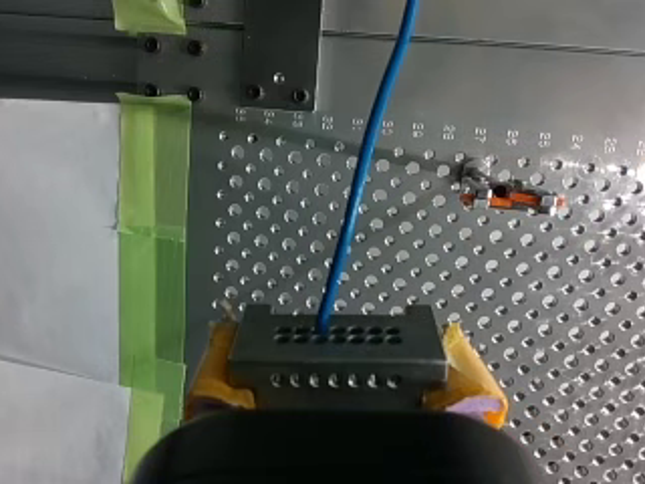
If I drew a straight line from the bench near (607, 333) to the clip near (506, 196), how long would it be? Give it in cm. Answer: 21.8 cm.
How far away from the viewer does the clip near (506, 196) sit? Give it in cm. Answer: 24.6 cm.
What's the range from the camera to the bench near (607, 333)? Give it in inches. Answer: 16.1 in.
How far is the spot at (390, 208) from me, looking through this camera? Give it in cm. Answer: 41.1 cm.
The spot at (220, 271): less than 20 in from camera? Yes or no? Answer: Yes.
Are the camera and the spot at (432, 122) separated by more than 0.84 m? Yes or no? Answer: No.
